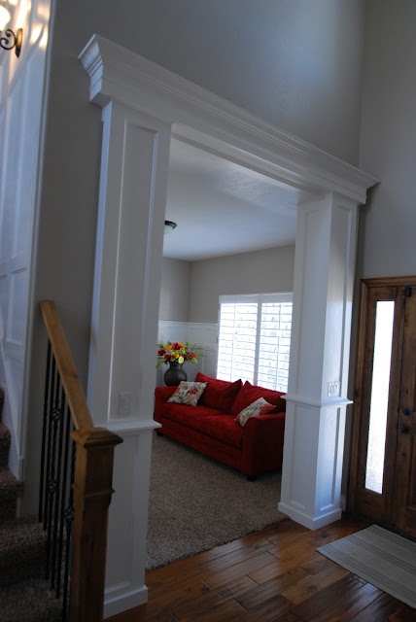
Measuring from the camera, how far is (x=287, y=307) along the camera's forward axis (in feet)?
18.0

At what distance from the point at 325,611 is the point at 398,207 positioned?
9.26ft

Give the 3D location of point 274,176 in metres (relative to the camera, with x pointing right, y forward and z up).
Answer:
(0.47, 2.87, 0.95)

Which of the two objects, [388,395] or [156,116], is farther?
[388,395]

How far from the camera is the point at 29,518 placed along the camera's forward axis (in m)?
1.87

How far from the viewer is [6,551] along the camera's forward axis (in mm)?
1644

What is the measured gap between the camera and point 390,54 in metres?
3.39

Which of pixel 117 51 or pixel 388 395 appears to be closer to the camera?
pixel 117 51

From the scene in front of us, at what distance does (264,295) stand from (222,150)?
138 inches

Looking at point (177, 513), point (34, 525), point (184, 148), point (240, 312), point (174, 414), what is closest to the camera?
point (34, 525)

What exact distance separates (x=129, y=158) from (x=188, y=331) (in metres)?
5.44

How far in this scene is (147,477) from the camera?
7.08 feet

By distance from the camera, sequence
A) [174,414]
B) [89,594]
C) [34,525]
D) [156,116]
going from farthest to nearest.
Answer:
[174,414], [156,116], [34,525], [89,594]

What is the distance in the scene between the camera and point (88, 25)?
201 cm

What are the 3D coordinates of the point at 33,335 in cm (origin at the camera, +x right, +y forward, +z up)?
(-81, 188, -11)

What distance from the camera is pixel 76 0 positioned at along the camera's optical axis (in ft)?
6.44

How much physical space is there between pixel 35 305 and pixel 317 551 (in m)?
2.45

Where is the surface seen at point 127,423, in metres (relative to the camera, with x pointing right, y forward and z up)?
(-0.41, 2.07, -0.57)

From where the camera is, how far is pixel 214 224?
468cm

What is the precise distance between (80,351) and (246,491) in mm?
2433

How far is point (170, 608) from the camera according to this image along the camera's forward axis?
2113mm

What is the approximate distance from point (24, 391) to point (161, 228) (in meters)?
1.06

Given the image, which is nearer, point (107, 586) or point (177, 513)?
point (107, 586)
